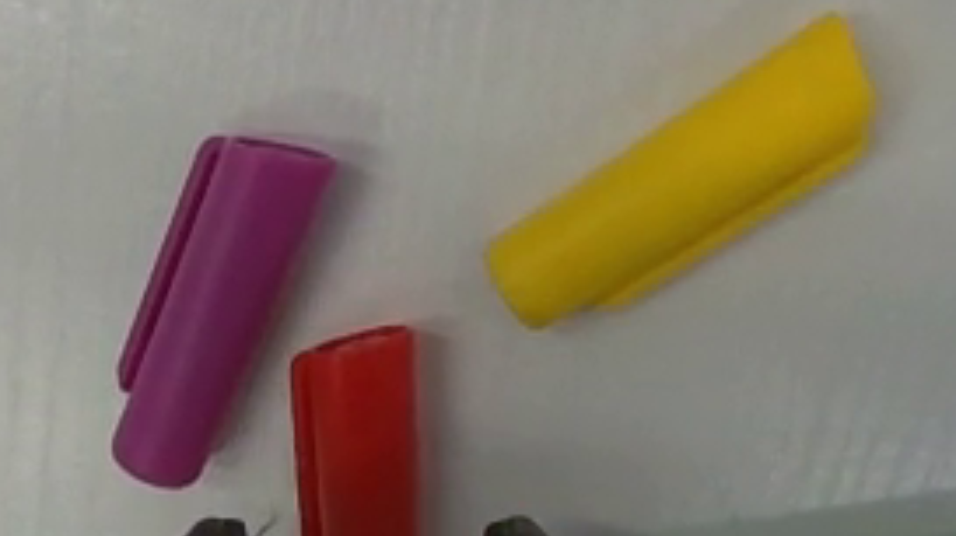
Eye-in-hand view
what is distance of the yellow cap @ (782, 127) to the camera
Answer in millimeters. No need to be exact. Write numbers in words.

one hundred thirty-three millimetres

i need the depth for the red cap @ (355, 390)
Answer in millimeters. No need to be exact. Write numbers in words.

one hundred fifty millimetres

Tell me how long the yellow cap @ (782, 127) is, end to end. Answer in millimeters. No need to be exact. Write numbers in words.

forty-one millimetres

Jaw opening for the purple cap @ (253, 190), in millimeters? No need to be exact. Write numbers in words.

fourteen millimetres

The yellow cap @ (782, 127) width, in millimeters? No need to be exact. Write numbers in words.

thirteen millimetres

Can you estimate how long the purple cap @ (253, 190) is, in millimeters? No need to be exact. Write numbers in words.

forty-one millimetres

